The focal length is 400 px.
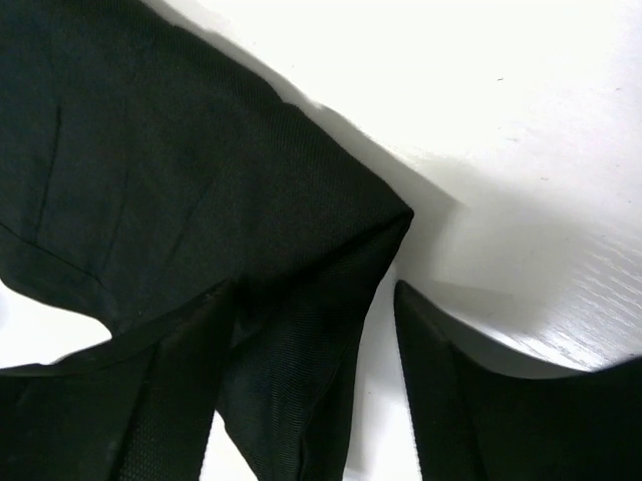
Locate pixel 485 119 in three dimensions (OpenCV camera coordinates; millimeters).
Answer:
(47, -36, 119)

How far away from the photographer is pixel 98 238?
205 millimetres

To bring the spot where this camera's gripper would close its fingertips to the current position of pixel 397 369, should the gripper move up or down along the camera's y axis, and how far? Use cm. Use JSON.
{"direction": "down", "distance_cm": 3.6}

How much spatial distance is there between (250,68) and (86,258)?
5.58 inches

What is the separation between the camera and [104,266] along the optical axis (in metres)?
0.209

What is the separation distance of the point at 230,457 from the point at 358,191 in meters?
0.208

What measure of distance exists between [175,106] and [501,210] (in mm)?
124

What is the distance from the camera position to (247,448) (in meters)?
0.194

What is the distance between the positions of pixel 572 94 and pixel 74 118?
0.657 feet

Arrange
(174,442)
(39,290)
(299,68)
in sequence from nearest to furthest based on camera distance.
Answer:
(174,442), (299,68), (39,290)

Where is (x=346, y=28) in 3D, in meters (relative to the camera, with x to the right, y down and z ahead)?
(0.005, -0.069, 0.129)

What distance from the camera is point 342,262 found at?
5.35 inches

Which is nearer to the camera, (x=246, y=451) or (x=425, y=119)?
(x=425, y=119)

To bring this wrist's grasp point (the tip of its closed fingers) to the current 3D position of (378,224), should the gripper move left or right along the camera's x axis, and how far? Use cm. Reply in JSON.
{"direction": "right", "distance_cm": 2.2}

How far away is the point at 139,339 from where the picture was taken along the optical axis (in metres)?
0.089

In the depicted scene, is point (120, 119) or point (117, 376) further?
point (120, 119)

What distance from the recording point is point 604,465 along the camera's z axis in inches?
1.58

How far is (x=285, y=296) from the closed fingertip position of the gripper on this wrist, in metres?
0.011

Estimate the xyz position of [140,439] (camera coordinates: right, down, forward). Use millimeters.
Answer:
(-37, 39, 76)

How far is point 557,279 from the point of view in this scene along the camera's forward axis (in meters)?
0.123

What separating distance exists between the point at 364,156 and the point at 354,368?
88mm

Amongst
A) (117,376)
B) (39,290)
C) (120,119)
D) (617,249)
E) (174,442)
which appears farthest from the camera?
(39,290)

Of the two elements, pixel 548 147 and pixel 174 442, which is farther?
pixel 548 147

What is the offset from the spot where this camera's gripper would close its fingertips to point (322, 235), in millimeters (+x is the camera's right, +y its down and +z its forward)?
(3, -20, -16)

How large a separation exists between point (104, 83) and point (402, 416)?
191 mm

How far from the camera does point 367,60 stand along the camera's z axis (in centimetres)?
13.0

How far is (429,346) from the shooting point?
0.094 metres
